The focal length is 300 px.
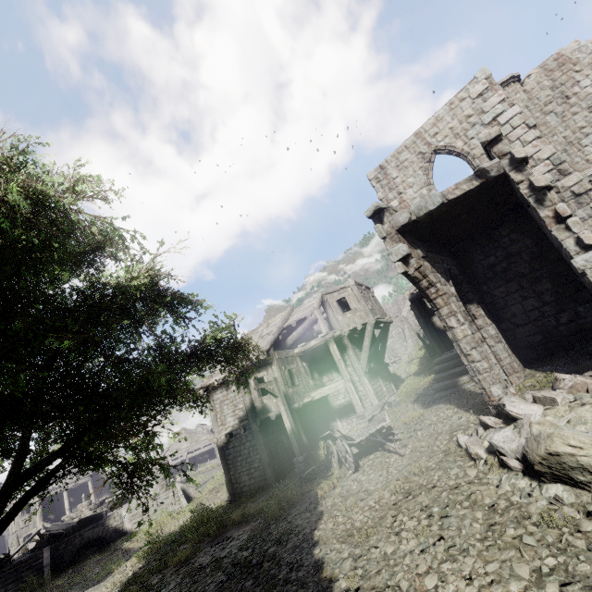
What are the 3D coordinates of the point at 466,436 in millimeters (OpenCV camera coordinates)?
(4367, 3586, 7574)

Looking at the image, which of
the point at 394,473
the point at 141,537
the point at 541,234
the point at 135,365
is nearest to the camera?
the point at 135,365

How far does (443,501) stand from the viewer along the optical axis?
5.86 metres

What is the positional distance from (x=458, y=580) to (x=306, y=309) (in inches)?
591

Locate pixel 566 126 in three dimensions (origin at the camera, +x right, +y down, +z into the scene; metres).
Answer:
(9.67, -6.07, 10.58)

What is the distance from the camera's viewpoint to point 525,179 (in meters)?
7.26

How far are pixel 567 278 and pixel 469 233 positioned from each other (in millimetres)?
3502

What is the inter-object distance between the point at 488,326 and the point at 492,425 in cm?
435

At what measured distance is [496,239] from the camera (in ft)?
38.4

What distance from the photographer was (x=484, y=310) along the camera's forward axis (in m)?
11.2

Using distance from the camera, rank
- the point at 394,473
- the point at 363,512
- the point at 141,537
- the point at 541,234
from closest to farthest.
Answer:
1. the point at 363,512
2. the point at 394,473
3. the point at 541,234
4. the point at 141,537

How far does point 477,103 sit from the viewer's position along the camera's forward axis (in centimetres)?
1200

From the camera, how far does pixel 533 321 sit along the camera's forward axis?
1101 centimetres

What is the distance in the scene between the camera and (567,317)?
10.4m

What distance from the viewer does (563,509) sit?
399 centimetres

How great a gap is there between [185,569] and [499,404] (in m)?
10.7

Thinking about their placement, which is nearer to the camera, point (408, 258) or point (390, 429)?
point (408, 258)

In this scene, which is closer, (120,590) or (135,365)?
(135,365)

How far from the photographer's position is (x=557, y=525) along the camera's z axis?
406 cm

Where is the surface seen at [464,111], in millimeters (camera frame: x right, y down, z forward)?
(7026, -7681, 12320)

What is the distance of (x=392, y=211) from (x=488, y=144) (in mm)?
2878

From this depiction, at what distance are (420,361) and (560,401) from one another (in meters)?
25.5

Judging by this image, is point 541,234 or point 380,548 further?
point 541,234
